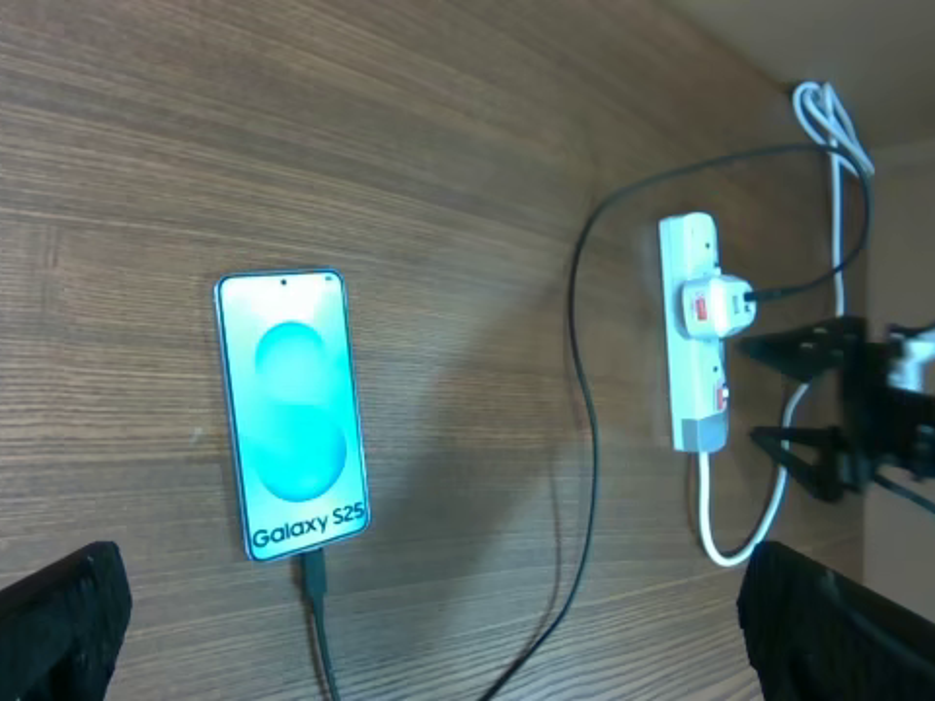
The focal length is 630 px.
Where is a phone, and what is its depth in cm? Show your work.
Location: (285, 330)
Endpoints: (277, 273), (309, 548)
Apparent size = sqrt((309 - 277)**2 + (548 - 273)**2) = 277 px
True size ~ 14.6 cm
Depth = focal length * true size / apparent size = 630 * 14.6 / 277 = 33.2 cm
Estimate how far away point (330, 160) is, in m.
0.357
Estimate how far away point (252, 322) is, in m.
0.319
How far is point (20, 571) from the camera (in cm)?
26.4
